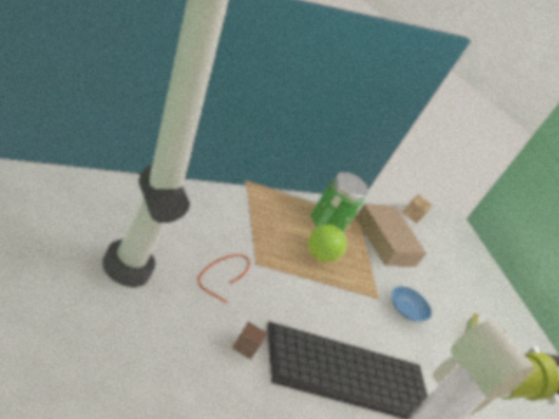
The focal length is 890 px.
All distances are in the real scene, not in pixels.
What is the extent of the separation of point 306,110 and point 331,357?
0.78m

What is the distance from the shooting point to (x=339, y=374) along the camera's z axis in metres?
1.52

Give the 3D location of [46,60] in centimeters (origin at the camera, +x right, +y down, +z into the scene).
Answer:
(-47.6, -30.7, 178.7)

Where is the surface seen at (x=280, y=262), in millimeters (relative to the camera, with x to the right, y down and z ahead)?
(1, 101, 1699)

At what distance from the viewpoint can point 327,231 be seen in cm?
172.7

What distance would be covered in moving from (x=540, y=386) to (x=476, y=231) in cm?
82.2

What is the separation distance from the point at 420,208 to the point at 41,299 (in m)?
0.94

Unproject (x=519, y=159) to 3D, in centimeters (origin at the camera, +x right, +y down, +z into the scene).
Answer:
(53.6, -11.2, 209.1)

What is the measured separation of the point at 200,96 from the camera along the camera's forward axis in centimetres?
125.0

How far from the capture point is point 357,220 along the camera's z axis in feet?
6.30

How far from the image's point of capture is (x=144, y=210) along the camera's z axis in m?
1.40

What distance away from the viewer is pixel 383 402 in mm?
1522

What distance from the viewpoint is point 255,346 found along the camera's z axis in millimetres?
1457

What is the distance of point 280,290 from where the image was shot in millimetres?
1642

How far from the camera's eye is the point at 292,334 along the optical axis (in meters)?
1.54
